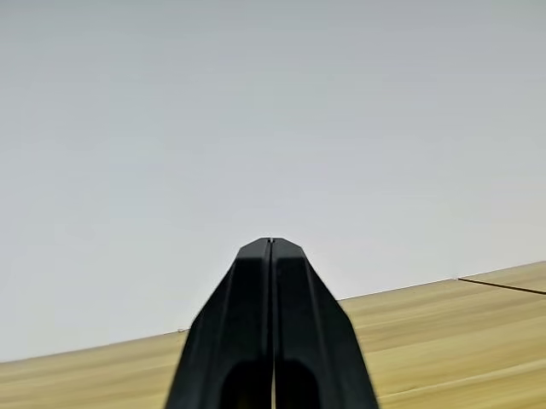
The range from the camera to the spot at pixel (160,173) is 67 centimetres.
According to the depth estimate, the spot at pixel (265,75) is 63 centimetres from the camera.
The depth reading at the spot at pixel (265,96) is 64 centimetres.
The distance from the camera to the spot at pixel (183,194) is 67 centimetres.
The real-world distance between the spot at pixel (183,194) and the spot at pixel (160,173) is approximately 8 centimetres.
